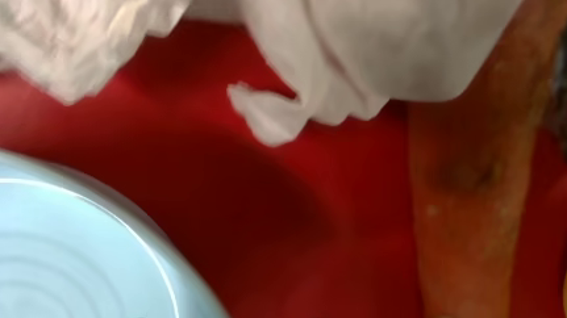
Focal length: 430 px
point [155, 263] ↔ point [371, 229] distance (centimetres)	6.1
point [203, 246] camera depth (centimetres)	11.4
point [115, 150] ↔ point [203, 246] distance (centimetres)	3.5
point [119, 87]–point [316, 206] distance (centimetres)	6.1
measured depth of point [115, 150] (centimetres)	10.6
